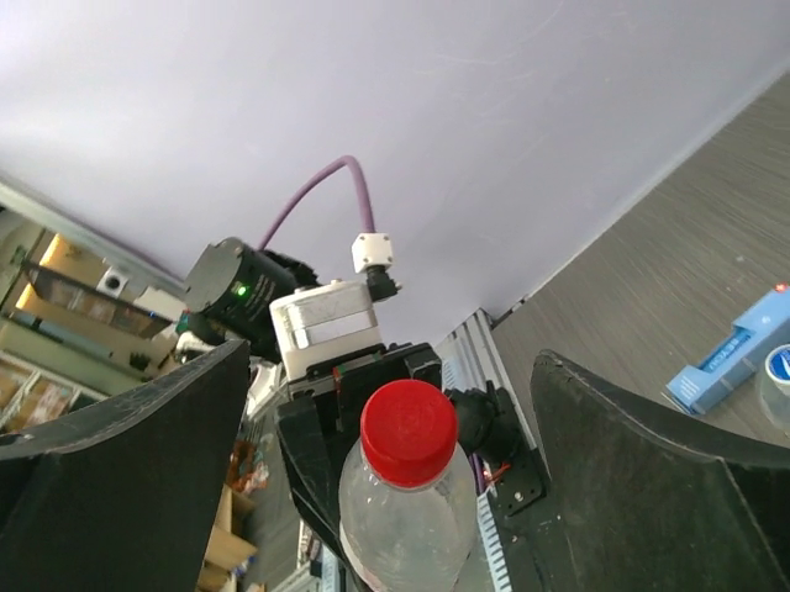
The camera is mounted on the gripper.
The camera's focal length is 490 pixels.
### How much left-right adjustment before the fingers are lined up with the bottle at pixel [407, 480]?
Right: 6 mm.

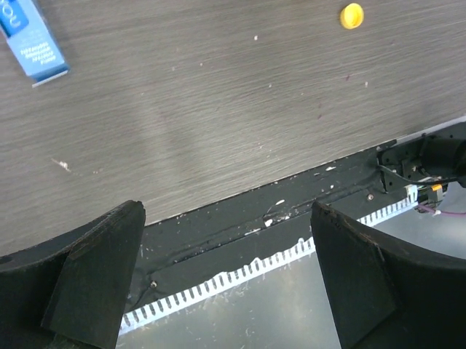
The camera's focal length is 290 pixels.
### How much left-right adjustment before the fingers are lined up with the small blue box at pixel [30, 38]?
Left: 188 mm.

